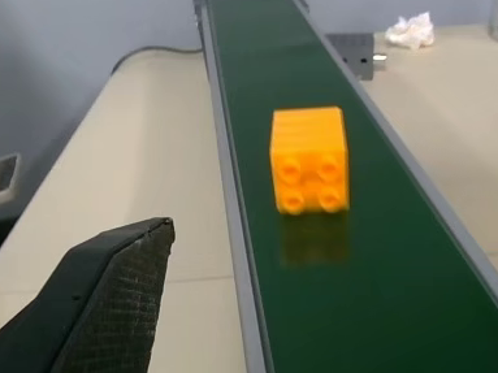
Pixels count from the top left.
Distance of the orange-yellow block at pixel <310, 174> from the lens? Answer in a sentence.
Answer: The depth is 20.4 centimetres.
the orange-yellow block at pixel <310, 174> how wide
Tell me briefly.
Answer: 2.9 centimetres, roughly.
